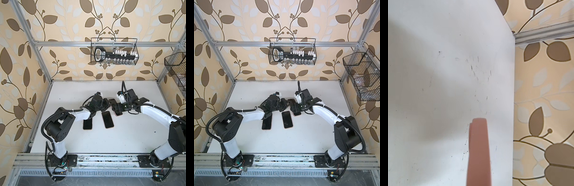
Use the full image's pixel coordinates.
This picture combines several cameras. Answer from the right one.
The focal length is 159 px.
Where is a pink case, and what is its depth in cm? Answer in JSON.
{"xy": [478, 154], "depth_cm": 7.8}
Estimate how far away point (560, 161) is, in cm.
58.1
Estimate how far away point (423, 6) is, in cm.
21.8
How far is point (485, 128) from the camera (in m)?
0.096
